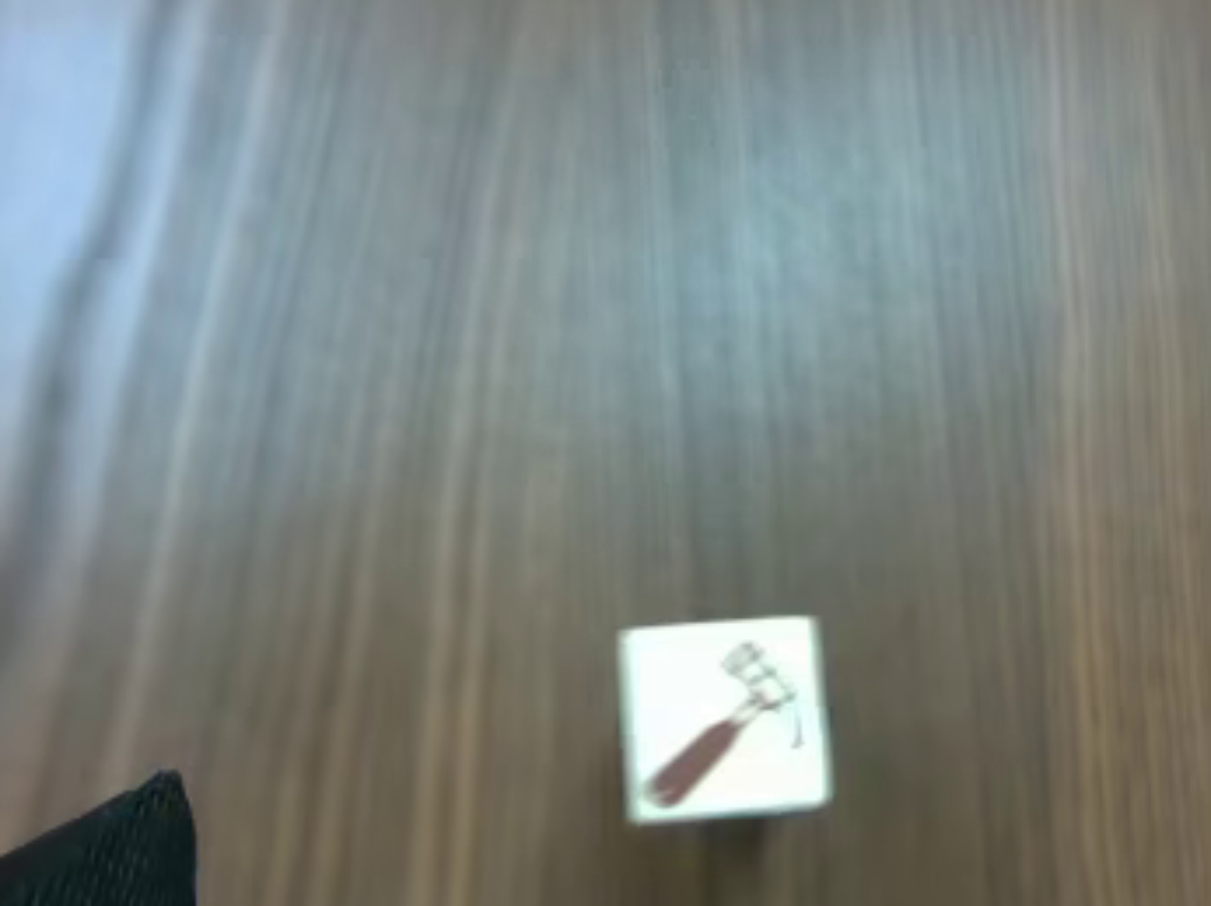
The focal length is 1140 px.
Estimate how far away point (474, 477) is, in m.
0.272
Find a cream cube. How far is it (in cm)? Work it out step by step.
Location: (726, 732)
Edge pixels: (625, 727), (824, 712)
Apparent size = sqrt((824 - 625)**2 + (727 - 712)**2) = 200 px
True size ~ 3.1 cm
Distance from the camera = focal length * true size / apparent size = 1140 * 3.1 / 200 = 17.7 cm
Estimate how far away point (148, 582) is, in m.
0.262
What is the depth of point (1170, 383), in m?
0.290
